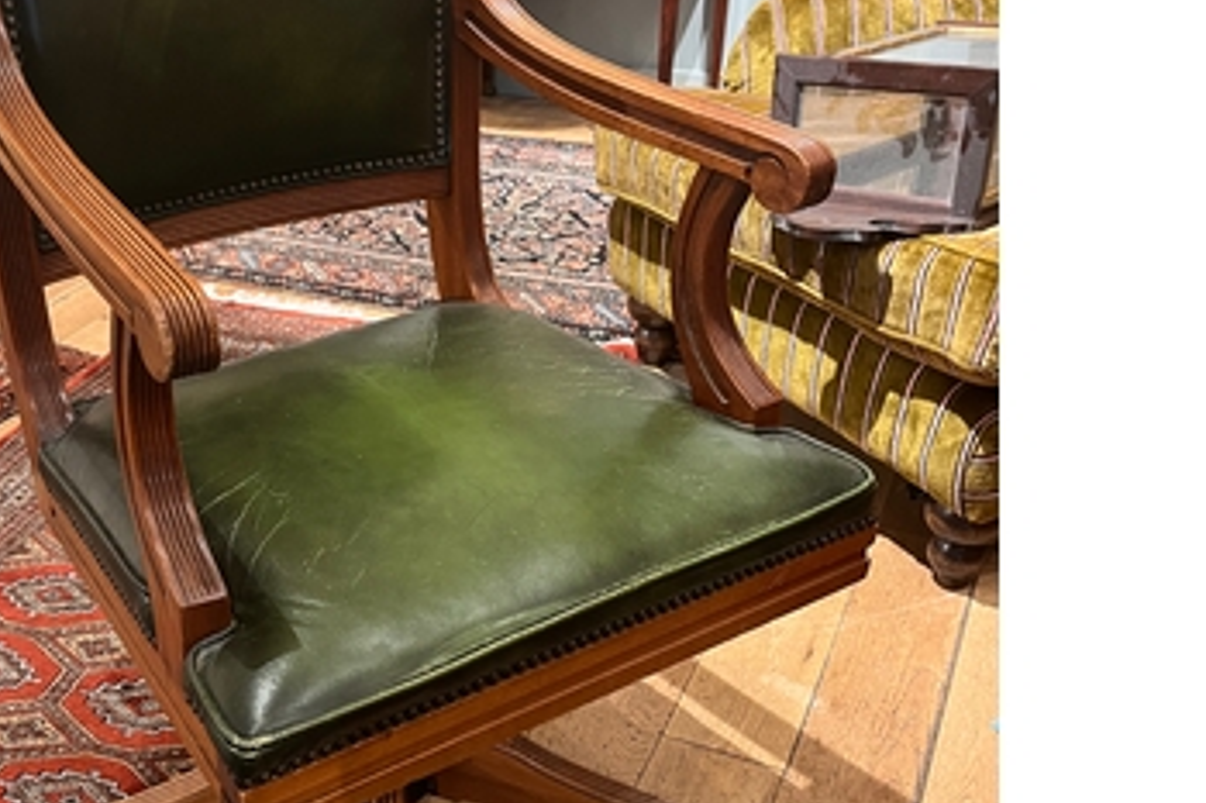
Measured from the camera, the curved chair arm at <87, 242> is 1.10 m away.
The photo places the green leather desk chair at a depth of 1.27 m.
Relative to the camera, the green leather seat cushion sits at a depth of 1.20 m.
